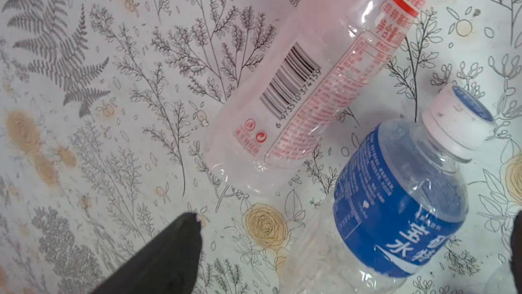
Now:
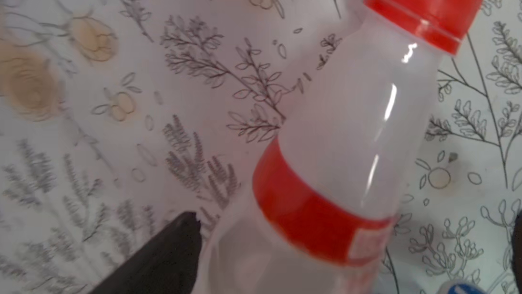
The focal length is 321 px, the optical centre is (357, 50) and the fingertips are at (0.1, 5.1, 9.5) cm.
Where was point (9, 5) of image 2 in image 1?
out of view
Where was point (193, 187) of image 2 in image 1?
[295, 4]
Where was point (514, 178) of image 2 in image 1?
[518, 38]
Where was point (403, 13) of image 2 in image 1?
out of view
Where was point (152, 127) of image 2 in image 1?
out of view
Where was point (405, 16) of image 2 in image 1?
out of view
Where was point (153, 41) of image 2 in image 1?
out of view
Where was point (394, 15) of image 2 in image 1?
out of view
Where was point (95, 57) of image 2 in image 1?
out of view
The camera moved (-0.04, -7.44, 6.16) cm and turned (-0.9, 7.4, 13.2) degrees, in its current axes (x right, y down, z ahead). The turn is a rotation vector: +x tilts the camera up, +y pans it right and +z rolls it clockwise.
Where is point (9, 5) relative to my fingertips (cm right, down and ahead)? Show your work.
In image 1: out of view, so can't triangulate
Estimated depth ≈ 12.5 cm
Right of the camera ≈ -13.6 cm
Down from the camera ≈ -1.6 cm
Offset = (right, down, depth) - fingertips = (-13.6, -1.6, 12.5) - (0.1, 5.1, 9.5) = (-13.7, -6.7, 3.0) cm
Would closing now pinch that exact spot? no
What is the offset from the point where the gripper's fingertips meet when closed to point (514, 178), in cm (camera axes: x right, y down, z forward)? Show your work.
In image 1: (518, 38)
Lens distortion: small
With the camera's turn undone = (518, 38) rotated by (0.9, -7.4, -13.2) degrees = (462, 4)
Parallax in y = 4 - 178 = -174 px
Pixels from centre = 4 - 50 = -46 px
Depth = (focal length * move down - pixels from centre * move ahead) / parallax = (321 * (-7.44) - (-46) * 6.16) / (-174) = (-2388.24 - (-283.36)) / (-174) = -2104.88 / (-174) = 12.1 cm
Right of the camera ≈ 5.9 cm
Down from the camera ≈ 4.5 cm
Offset = (right, down, depth) - fingertips = (5.9, 4.5, 12.1) - (0.1, 5.1, 9.5) = (5.8, -0.6, 2.6) cm
Would closing now pinch that exact spot? no
